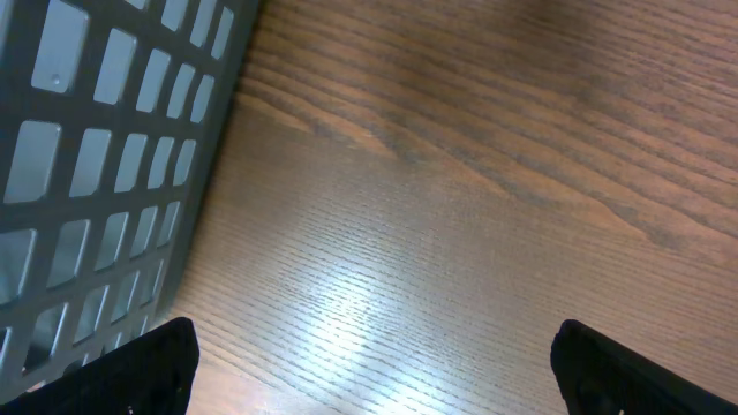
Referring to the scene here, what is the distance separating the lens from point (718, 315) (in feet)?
0.749

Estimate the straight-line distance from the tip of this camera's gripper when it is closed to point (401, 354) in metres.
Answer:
0.176

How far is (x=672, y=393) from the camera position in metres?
0.060

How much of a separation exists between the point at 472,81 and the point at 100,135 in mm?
199

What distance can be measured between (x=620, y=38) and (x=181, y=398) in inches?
11.07

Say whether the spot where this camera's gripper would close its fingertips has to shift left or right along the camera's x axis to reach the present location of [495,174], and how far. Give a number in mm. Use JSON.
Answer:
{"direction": "right", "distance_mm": 80}

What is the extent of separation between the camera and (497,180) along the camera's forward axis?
239 millimetres

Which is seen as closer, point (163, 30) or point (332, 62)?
point (163, 30)

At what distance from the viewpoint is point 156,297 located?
0.762ft

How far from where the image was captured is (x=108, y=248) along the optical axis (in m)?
0.167

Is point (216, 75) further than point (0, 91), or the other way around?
point (216, 75)

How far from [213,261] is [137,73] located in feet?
0.509

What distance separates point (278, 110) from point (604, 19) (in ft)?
0.695

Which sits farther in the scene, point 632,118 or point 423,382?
point 423,382

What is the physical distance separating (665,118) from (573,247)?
94 mm

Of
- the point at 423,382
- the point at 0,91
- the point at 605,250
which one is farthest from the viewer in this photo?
the point at 423,382

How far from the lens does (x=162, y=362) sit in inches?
3.34

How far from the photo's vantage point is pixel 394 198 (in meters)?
0.249

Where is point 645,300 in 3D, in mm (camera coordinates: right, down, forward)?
(172, 58, 233)

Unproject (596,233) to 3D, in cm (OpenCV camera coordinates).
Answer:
(14.1, 1.6, 23.4)

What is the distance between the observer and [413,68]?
24.1cm

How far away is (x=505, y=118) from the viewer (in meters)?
0.236

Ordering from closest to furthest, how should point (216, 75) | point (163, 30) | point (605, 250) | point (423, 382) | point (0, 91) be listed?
point (0, 91)
point (163, 30)
point (216, 75)
point (605, 250)
point (423, 382)

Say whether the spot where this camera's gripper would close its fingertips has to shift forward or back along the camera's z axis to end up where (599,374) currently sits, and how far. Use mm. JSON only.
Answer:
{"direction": "back", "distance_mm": 18}

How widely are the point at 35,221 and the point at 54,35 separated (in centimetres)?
6.0

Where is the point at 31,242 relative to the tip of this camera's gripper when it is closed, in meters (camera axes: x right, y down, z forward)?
(-0.112, -0.022, 0.028)

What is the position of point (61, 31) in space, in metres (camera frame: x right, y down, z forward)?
(-0.091, -0.052, 0.109)
